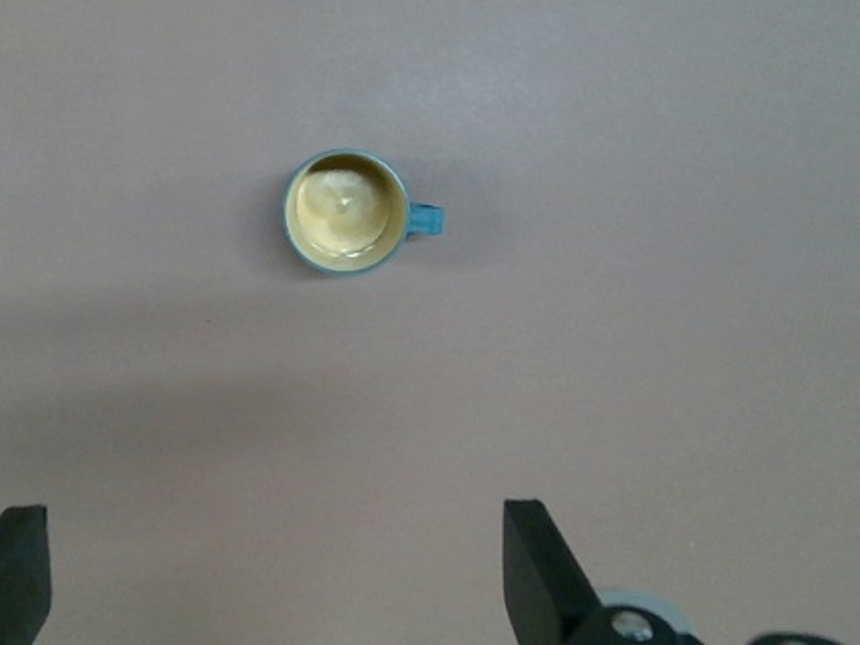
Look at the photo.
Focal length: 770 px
State whether the cup appears left or right of the gripper. Return JSON.

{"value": "right"}

Depth estimate for the cup, please. In cm, please. No need to be exact. Return JSON.

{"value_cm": 59}

Vertical offset of the cup w.r.t. gripper axis, gripper frame. In cm, please. No need to be exact. Return JSON. Positive means up.

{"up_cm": 3}

